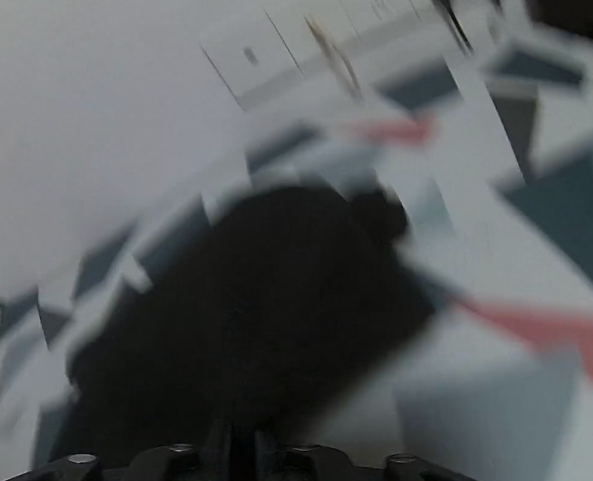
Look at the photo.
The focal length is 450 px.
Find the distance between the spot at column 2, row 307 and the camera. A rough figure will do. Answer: 0.57 m
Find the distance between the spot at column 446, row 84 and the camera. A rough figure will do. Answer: 0.42 m
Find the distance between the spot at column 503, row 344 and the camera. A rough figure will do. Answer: 0.19 m
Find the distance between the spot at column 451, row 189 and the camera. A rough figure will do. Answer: 0.30 m
